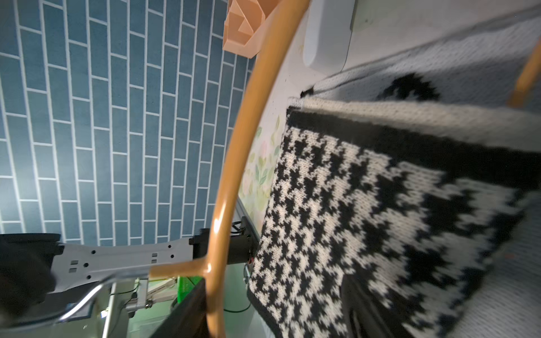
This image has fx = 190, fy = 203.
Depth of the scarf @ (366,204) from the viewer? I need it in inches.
5.9 inches.
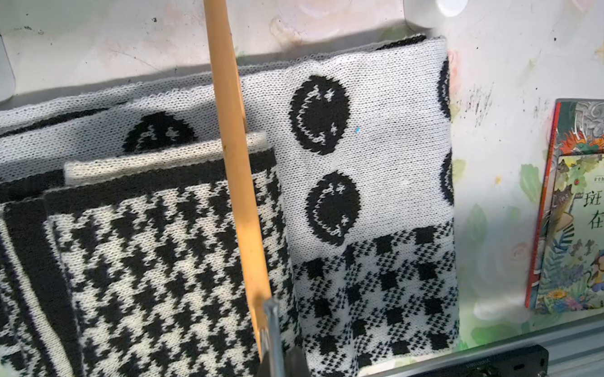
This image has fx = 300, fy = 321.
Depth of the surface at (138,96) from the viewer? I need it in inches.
9.1 inches.
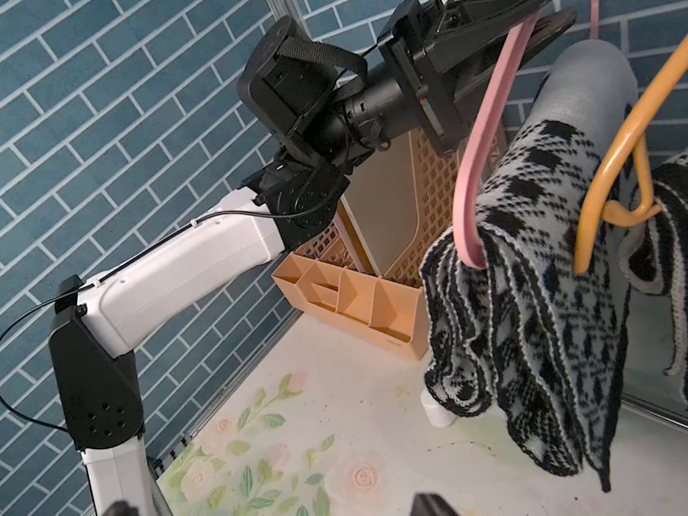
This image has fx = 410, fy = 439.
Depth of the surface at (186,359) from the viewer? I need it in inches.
30.1 inches.
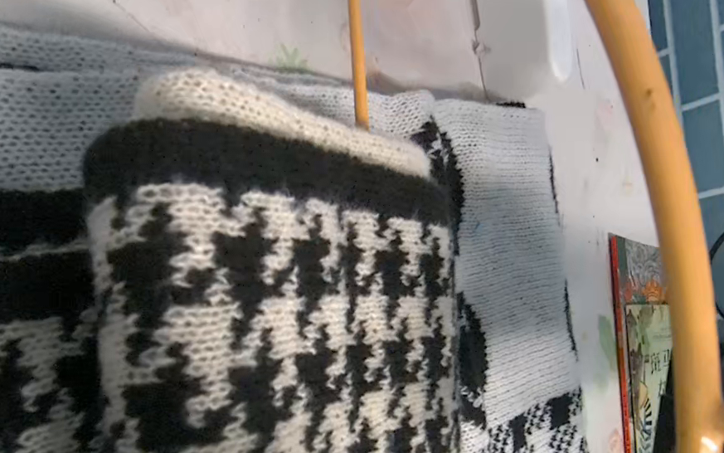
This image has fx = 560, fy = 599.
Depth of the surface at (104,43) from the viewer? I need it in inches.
7.2 inches.
